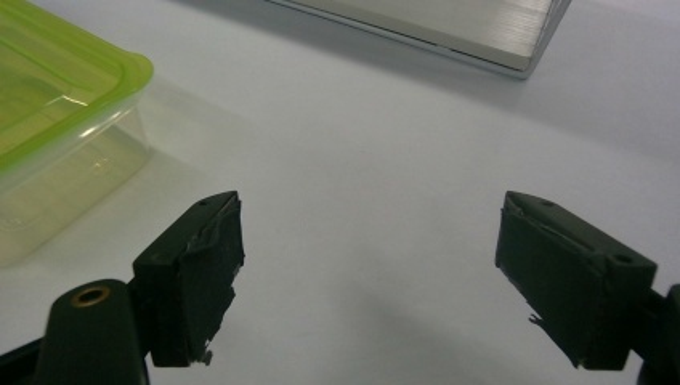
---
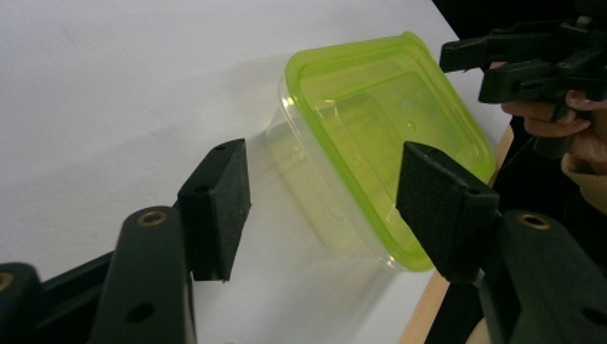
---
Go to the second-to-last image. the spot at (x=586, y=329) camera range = 66 mm
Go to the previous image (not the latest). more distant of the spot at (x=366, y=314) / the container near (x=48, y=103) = the container near (x=48, y=103)
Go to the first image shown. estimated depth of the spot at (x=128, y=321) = 56 mm
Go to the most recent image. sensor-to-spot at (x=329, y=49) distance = 160 mm
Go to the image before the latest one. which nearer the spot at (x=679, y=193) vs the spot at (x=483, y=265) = the spot at (x=483, y=265)
